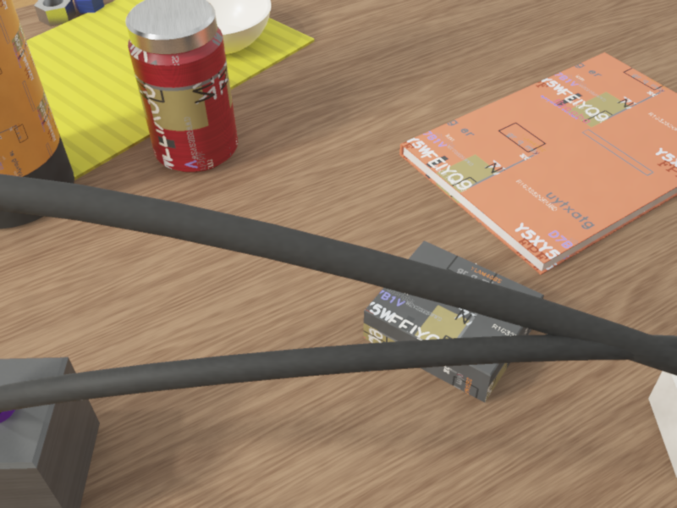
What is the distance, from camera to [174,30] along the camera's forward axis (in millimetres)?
497

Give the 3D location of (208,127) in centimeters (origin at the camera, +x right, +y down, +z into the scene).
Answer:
(-9.6, -9.3, 54.8)

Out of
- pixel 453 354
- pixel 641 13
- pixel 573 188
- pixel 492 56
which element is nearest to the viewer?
pixel 453 354

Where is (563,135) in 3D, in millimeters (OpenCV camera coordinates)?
(177, -93, 584)

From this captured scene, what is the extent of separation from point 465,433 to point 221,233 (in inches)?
9.18

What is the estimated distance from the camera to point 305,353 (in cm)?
25.2

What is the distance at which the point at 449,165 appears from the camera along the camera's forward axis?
0.562 meters

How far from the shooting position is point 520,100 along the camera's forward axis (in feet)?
2.028

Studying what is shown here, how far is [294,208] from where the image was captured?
0.549 meters

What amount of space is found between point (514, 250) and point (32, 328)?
0.324 meters

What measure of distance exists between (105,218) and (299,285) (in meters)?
0.263

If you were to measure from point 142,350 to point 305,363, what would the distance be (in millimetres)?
239

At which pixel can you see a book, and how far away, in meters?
(558, 159), 0.564 meters

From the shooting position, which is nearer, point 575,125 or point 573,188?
point 573,188

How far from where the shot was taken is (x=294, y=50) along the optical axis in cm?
69.6

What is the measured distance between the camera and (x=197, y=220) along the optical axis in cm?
24.1

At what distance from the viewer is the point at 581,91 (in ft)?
2.053

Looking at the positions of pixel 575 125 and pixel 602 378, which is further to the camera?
pixel 575 125
